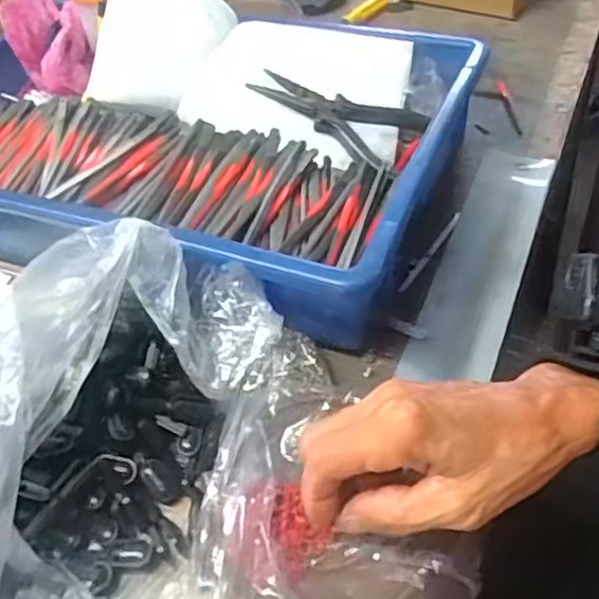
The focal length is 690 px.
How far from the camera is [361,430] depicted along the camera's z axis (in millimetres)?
283

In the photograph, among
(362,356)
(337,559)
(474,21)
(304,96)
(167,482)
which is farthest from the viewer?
(474,21)

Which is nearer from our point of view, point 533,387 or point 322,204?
point 533,387

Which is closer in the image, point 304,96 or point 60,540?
point 60,540

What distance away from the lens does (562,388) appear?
299 millimetres

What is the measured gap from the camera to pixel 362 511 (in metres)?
0.30

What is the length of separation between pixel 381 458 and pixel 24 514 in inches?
7.42

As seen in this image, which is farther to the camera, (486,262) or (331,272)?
(486,262)

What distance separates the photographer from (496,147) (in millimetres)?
541

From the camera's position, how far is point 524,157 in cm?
53.2

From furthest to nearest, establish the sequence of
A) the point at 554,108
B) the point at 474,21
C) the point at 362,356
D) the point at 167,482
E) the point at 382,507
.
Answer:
the point at 474,21 > the point at 554,108 > the point at 362,356 > the point at 167,482 > the point at 382,507

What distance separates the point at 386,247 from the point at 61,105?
27.8 centimetres

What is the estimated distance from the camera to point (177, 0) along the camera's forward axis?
1.747 feet

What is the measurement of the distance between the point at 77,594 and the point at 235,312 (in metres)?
0.15

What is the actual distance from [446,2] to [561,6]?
0.393ft

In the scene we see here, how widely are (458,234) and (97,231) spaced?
0.25 metres

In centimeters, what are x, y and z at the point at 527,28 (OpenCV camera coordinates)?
(22.5, -26.8, 66.5)

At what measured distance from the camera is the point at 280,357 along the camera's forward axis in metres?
0.40

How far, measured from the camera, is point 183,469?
377mm

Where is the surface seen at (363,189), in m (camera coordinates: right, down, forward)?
(0.041, -0.070, 0.435)

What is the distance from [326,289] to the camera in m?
0.37

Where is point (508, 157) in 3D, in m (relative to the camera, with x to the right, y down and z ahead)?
(0.163, -0.111, 0.532)

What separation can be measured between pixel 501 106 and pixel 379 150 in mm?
134
